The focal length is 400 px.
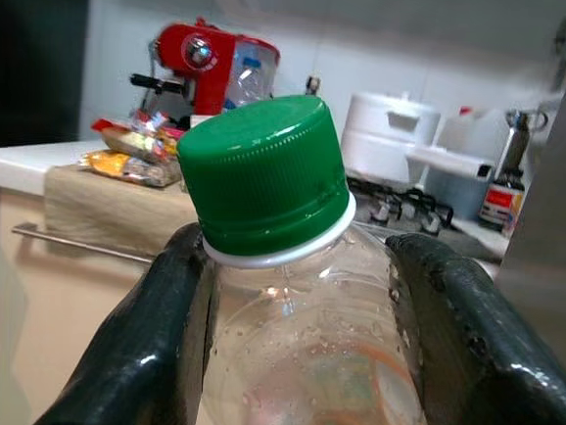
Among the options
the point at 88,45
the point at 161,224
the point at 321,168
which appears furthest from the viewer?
the point at 88,45

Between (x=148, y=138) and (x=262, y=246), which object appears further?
(x=148, y=138)

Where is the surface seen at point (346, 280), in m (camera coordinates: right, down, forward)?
(0.013, 0.014, 0.083)

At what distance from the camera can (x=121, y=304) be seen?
6.6 cm

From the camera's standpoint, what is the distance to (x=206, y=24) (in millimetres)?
874

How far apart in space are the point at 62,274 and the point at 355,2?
2.726 ft

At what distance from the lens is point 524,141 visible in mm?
865

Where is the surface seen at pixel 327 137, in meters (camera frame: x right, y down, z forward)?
(0.008, -0.013, 0.069)

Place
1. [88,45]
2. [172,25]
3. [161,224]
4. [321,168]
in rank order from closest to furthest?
[321,168]
[161,224]
[172,25]
[88,45]

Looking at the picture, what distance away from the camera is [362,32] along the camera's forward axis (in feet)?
3.030

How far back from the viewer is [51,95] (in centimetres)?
86.5

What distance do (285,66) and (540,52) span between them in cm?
58.9

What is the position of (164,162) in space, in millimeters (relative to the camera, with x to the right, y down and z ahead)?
(-169, -72, 560)

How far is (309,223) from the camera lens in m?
0.071

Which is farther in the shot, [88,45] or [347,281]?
[88,45]

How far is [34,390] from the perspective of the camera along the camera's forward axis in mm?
603

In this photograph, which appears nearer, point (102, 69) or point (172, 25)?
point (172, 25)

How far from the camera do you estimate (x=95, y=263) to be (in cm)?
54.5

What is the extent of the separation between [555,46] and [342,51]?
19.12 inches

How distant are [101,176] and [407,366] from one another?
0.526 metres

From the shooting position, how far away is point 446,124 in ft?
2.955

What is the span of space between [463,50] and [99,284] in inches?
35.87

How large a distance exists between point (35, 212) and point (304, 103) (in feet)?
1.875
